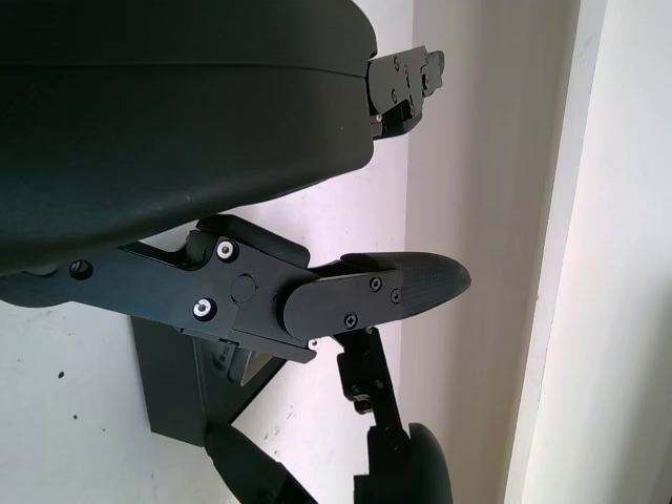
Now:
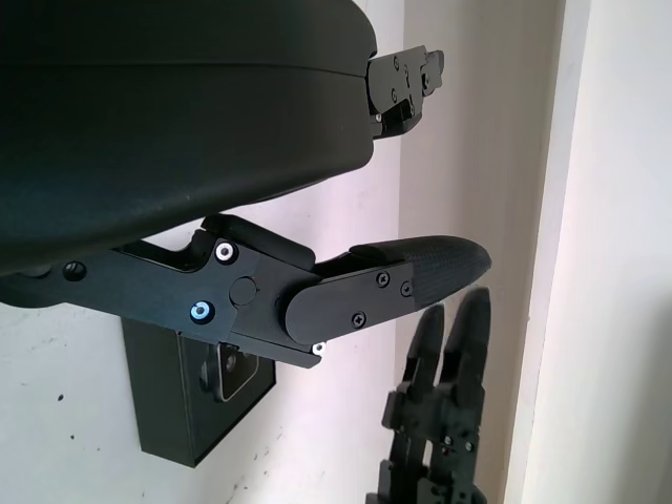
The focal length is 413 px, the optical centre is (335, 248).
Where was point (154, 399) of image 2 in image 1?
[164, 378]
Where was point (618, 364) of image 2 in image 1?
[628, 344]
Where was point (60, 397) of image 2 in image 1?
[60, 374]
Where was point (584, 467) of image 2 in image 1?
[588, 446]
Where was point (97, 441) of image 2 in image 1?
[103, 422]
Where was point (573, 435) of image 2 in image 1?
[579, 414]
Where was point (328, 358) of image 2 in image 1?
hidden
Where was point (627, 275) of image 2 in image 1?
[641, 254]
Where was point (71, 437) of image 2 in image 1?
[74, 417]
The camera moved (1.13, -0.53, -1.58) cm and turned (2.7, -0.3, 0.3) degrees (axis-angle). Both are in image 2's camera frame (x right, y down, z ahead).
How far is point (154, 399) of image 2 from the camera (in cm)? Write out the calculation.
In image 1: (164, 378)
Lens distortion: small
With the camera's turn undone = (164, 378) rotated by (-2.7, 0.3, -0.3) degrees = (165, 400)
Shift in x = 165 - 154 = 11 px
Pixels from centre = 165 - 335 = -170 px
Depth = (focal length × move right - pixels from centre × move ahead) / shift = (413 × 1.13 - (-170) × (-1.58)) / 11 = (466.69 - 268.6) / 11 = 198.09 / 11 = 18.0 cm
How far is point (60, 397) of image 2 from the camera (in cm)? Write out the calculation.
In image 1: (60, 374)
Lens distortion: small
With the camera's turn undone = (60, 374) rotated by (-2.7, 0.3, -0.3) degrees = (60, 397)
Shift in x = 60 - 60 = 0 px, too small to triangulate
Depth ≈ 16.3 cm
